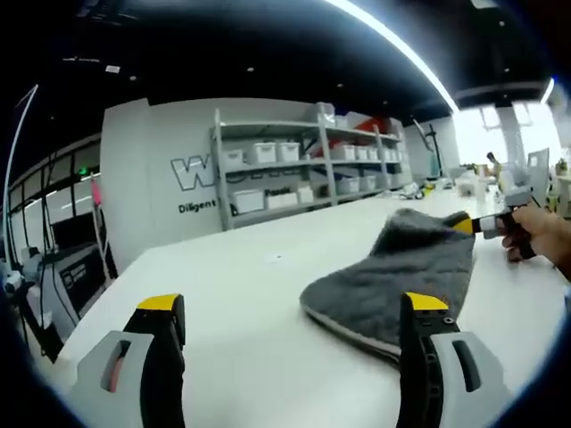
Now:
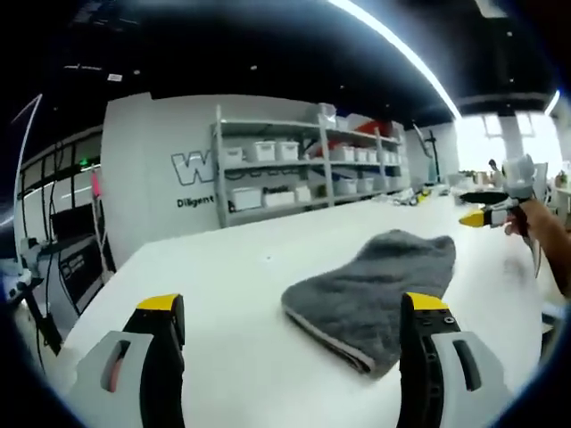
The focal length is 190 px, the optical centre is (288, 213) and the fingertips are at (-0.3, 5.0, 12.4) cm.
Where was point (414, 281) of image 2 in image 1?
[439, 269]
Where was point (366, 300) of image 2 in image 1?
[395, 292]
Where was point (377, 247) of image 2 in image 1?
[394, 235]
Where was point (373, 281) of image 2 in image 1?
[397, 272]
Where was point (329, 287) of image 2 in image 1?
[353, 282]
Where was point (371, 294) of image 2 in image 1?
[399, 285]
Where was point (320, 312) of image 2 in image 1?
[348, 309]
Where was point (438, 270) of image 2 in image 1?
[461, 256]
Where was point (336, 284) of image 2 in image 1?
[360, 278]
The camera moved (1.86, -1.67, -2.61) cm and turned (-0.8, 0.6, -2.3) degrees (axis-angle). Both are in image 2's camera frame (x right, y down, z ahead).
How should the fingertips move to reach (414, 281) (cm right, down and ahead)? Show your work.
In image 1: (439, 269)
Lens distortion: too large to triangulate
Estimated depth: about 21.5 cm
Right of the camera: about 18.0 cm
Down from the camera: about 9.8 cm
From the fingertips = (right, down, depth) - fingertips = (18.0, 9.8, 21.5) - (-0.3, 5.0, 12.4) = (18.3, 4.8, 9.1) cm
Between the fingers? no
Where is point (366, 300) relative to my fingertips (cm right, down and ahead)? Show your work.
In image 1: (395, 292)
Lens distortion: too large to triangulate
Estimated depth: about 20.7 cm
Right of the camera: about 9.8 cm
Down from the camera: about 11.0 cm
From the fingertips = (right, down, depth) - fingertips = (9.8, 11.0, 20.7) - (-0.3, 5.0, 12.4) = (10.1, 6.0, 8.3) cm
Between the fingers? no
